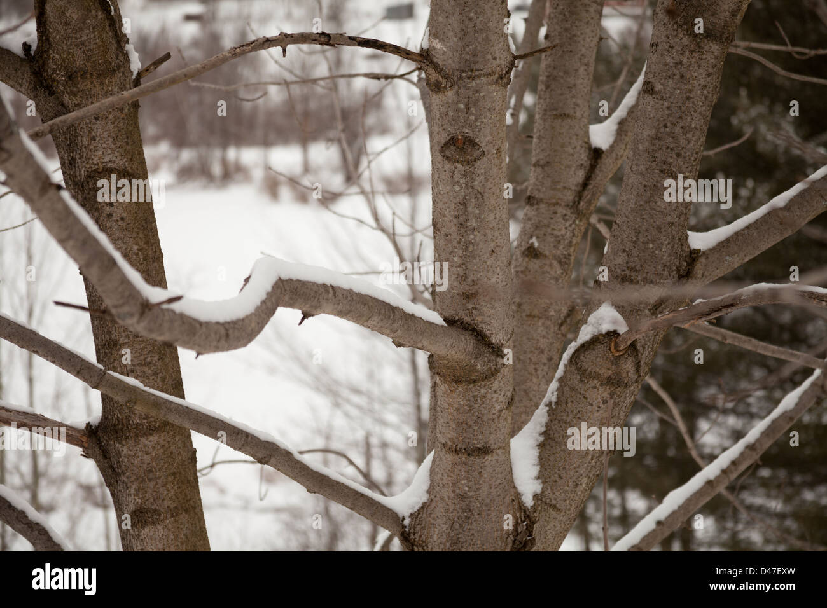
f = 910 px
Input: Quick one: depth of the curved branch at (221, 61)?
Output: 1186 mm
